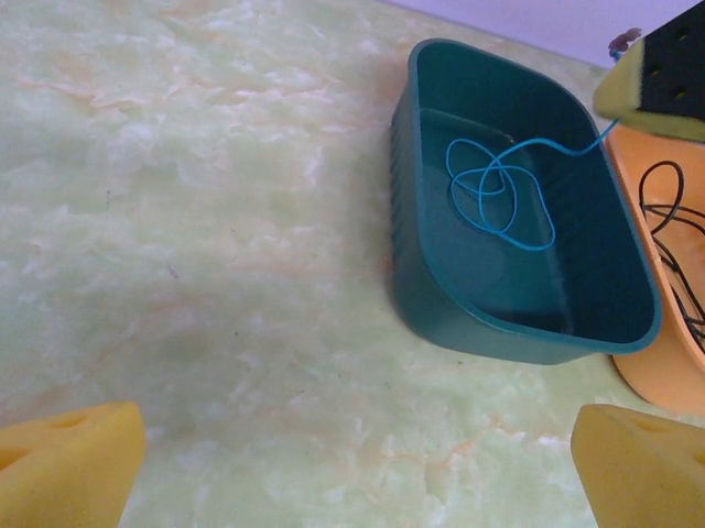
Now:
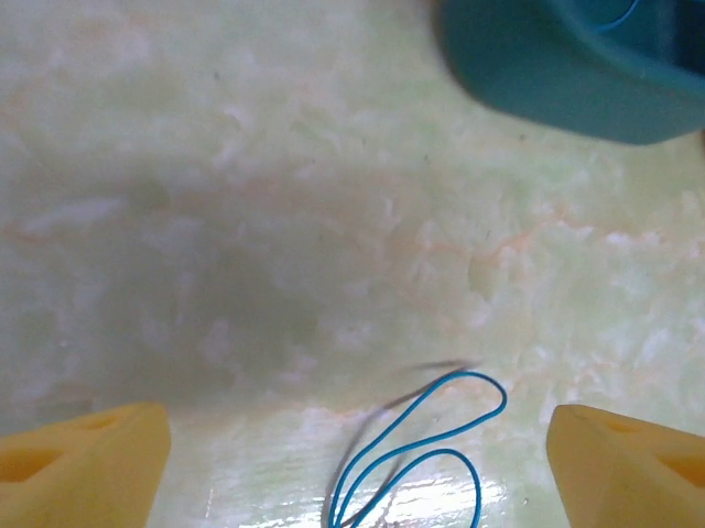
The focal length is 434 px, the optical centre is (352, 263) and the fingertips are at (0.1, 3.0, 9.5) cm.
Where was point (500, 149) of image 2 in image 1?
[443, 373]
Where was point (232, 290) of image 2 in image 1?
[237, 500]
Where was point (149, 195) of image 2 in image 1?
[181, 423]
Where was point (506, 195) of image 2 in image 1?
[450, 409]
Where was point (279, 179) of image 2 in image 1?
[276, 407]
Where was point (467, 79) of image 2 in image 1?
[413, 325]
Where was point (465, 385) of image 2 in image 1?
out of view
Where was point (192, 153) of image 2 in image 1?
[214, 391]
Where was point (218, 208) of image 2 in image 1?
[231, 431]
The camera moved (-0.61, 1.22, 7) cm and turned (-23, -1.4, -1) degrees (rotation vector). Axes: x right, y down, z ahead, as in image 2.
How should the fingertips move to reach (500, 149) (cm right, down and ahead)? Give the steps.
In image 1: (443, 373)
Lens distortion: small
Without the rotation = (443, 373) rotated by (23, 1.4, 1) degrees = (452, 198)
Parallax in y = 198 - 149 = 49 px
Pixels from centre = 198 - 263 = -65 px
Depth = (focal length · move down - pixels from centre · move ahead) / parallax = (434 · 1.22 - (-65) · 7) / 49 = (529.48 - (-455)) / 49 = 984.48 / 49 = 20.1 cm
Right of the camera = (x - centre x) · depth / focal length = (500 - 352) · 20.1 / 434 = 6.9 cm
Down from the camera = (y - centre y) · depth / focal length = (149 - 263) · 20.1 / 434 = -5.3 cm
From the fingertips = (right, down, depth) - fingertips = (6.9, -5.3, 20.1) - (0.1, 3.0, 9.5) = (6.8, -8.3, 10.6) cm
Between the fingers? no
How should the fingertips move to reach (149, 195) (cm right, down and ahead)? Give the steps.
In image 1: (181, 423)
Lens distortion: small
Without the rotation = (181, 423) rotated by (23, 1.4, 1) degrees = (202, 239)
Parallax in x = 202 - 149 = 53 px
Pixels from centre = 202 - 352 = -150 px
Depth = (focal length · move right - pixels from centre · move ahead) / parallax = (434 · (-0.61) - (-150) · 7) / 53 = (-264.74 - (-1050)) / 53 = 785.26 / 53 = 14.8 cm
Right of the camera = (x - centre x) · depth / focal length = (149 - 352) · 14.8 / 434 = -6.9 cm
Down from the camera = (y - centre y) · depth / focal length = (195 - 263) · 14.8 / 434 = -2.3 cm
From the fingertips = (right, down, depth) - fingertips = (-6.9, -2.3, 14.8) - (0.1, 3.0, 9.5) = (-7.0, -5.3, 5.3) cm
Between the fingers? no
